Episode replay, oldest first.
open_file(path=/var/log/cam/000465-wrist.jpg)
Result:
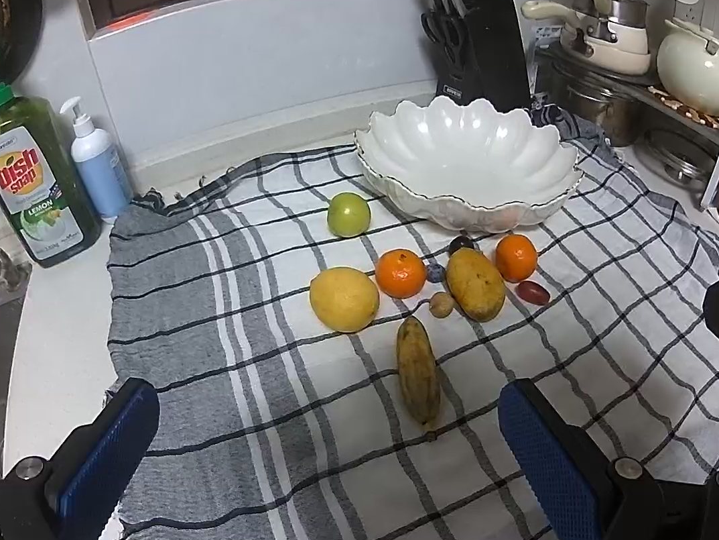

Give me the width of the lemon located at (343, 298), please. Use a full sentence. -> The lemon located at (343, 298) is roughly 5.9 centimetres across.
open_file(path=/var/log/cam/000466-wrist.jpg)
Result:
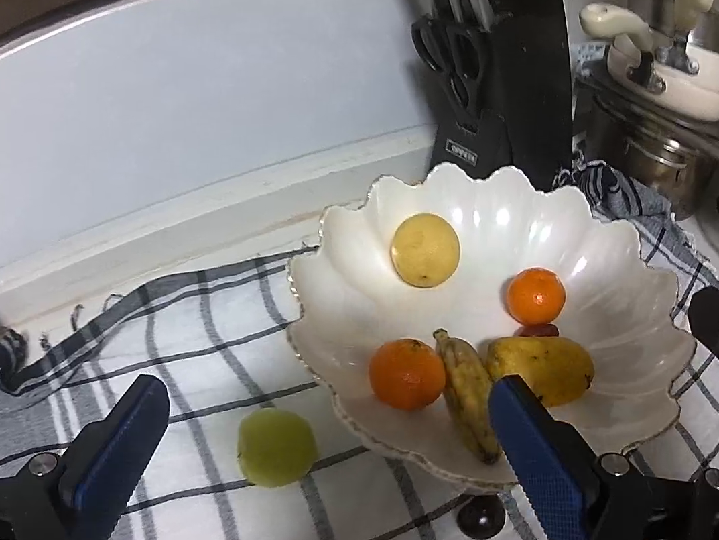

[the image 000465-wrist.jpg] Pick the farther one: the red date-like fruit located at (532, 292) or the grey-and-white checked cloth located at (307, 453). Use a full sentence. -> Looking at the red date-like fruit located at (532, 292) and the grey-and-white checked cloth located at (307, 453), the one further back is the red date-like fruit.
